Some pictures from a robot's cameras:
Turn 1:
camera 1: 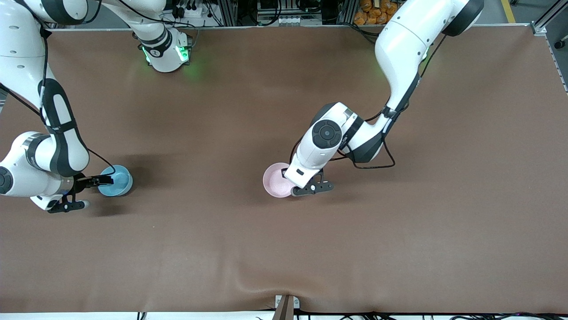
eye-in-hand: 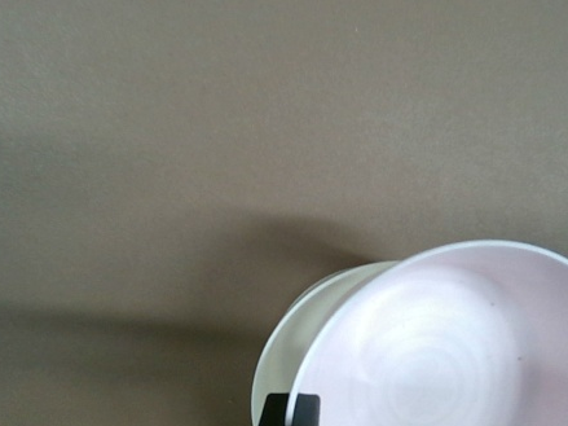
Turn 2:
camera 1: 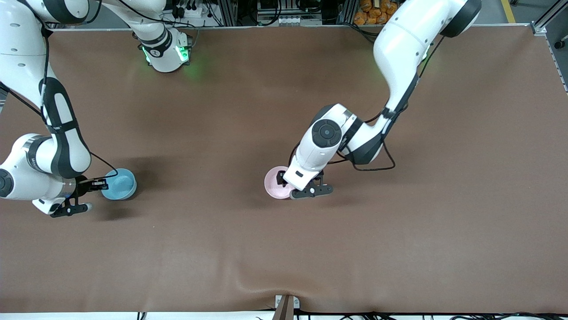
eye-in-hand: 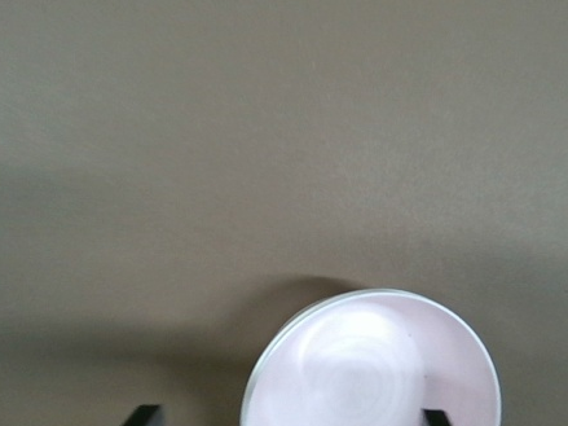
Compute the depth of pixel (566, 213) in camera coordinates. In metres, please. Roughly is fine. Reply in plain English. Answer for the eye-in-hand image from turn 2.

It's 0.27 m away.

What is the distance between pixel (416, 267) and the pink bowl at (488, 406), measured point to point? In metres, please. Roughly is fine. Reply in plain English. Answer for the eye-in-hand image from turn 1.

0.07 m

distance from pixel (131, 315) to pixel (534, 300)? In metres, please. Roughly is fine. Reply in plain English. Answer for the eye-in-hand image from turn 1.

About 0.17 m.

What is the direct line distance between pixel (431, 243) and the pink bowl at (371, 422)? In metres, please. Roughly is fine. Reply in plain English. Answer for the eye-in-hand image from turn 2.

roughly 0.10 m

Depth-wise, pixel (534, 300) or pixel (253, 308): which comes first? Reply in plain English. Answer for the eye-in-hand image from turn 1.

The nearer one is pixel (534, 300).

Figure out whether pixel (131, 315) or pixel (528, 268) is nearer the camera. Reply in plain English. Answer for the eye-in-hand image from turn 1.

It looks like pixel (528, 268) is nearer.

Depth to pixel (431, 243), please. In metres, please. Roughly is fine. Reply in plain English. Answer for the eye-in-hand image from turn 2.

Pixel (431, 243) sits about 0.26 m away.

